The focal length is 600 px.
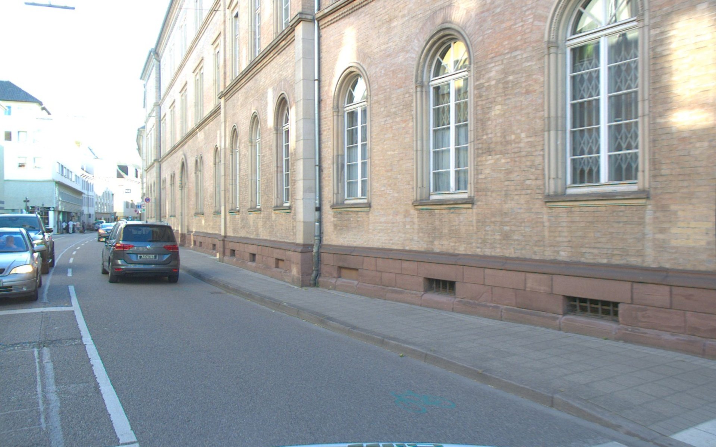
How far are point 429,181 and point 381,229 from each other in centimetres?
153

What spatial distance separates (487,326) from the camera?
8.46m

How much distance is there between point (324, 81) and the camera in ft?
45.2

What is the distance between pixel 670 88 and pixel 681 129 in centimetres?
49

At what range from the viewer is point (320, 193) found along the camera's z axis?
1385 cm

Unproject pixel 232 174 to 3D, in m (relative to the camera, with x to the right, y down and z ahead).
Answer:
(-4.70, -1.54, 21.50)

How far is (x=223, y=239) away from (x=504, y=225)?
48.5ft

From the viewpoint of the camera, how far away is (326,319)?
9.78 metres

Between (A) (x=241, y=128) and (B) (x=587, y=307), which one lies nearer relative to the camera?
(B) (x=587, y=307)

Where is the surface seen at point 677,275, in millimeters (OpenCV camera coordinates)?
(3585, 609, 6887)

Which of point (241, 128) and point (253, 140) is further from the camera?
point (241, 128)

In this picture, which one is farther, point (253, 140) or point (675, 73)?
point (253, 140)

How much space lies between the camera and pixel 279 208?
15695 mm

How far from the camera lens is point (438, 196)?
10.8 meters

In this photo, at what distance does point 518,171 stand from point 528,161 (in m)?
0.21

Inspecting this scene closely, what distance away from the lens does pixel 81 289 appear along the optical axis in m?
14.1

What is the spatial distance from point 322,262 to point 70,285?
6293 millimetres

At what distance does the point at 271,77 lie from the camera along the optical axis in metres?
16.6

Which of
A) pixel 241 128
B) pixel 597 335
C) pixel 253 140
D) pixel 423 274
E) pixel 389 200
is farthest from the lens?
pixel 241 128

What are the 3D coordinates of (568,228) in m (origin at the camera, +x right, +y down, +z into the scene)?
(2.79, 0.11, 8.20)

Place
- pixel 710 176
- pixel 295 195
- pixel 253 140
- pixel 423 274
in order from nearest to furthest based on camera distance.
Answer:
pixel 710 176 < pixel 423 274 < pixel 295 195 < pixel 253 140

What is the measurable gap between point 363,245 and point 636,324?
602 cm

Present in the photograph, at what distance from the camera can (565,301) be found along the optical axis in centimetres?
815
